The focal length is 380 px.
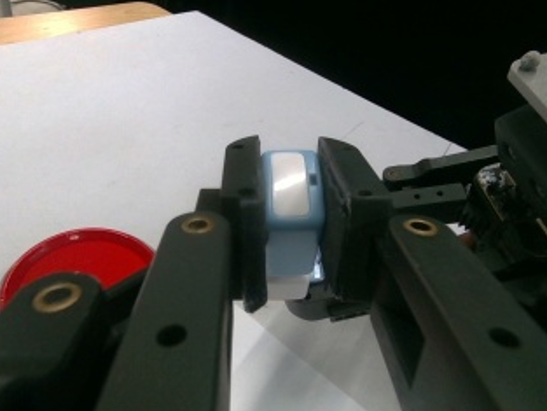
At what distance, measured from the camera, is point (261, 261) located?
8.9cm

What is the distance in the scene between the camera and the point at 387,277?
81mm

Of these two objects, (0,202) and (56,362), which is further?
(0,202)

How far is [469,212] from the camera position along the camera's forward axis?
17.4 centimetres

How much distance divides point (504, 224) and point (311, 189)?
0.101m

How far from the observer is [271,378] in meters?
0.191

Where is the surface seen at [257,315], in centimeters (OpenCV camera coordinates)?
(-0.9, 6.3, 21.5)

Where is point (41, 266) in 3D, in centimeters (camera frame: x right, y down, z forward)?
(-11.6, 3.1, 18.4)

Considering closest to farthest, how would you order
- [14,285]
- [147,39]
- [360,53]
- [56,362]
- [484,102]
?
[56,362]
[14,285]
[147,39]
[484,102]
[360,53]

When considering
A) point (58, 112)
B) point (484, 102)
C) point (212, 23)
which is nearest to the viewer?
point (58, 112)

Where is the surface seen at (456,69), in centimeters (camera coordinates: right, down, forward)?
(37.3, -27.7, 78.0)

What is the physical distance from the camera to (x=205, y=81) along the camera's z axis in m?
0.398

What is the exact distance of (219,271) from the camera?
0.065 metres

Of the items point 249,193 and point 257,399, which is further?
point 257,399

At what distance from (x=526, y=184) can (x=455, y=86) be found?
75.7 centimetres

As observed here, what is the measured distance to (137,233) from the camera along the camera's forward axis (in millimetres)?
232

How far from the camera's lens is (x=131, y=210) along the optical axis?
0.243 metres

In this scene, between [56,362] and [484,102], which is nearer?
[56,362]

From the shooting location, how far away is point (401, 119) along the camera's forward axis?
0.460m

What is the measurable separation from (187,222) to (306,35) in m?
0.906

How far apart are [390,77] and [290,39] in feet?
0.830

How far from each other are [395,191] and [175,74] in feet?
0.943

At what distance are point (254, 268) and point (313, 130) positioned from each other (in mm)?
313
